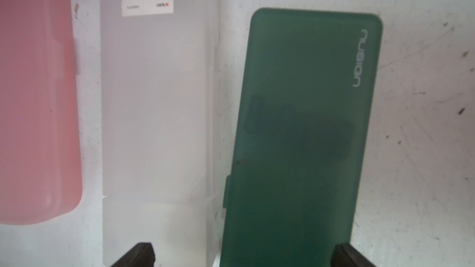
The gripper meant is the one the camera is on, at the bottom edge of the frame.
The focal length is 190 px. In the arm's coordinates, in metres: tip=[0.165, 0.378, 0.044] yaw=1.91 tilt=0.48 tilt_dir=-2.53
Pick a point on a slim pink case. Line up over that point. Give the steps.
Slim pink case: pixel (34, 135)
Where the gripper would land: (253, 241)
Gap right in the image ≈ -0.166 m
Gap up in the image ≈ 0.059 m
Image right, in the arm's axes = (cos(yaw), sin(yaw)) = (cos(1.91), sin(1.91)) = (-0.333, 0.943)
Image up, in the arm's axes = (-sin(yaw), cos(yaw)) = (-0.943, -0.333)
Move = gap right * image right + gap up * image up = -0.166 * (-0.333, 0.943) + 0.059 * (-0.943, -0.333) = (0.000, -0.176) m
Target = tip + move = (0.165, 0.378) + (0.000, -0.176) = (0.165, 0.202) m
Length of the move = sqrt(0.000^2 + (-0.176)^2) = 0.176 m
Lined up already (within 0.02 m)? 0.176 >= 0.02, so no
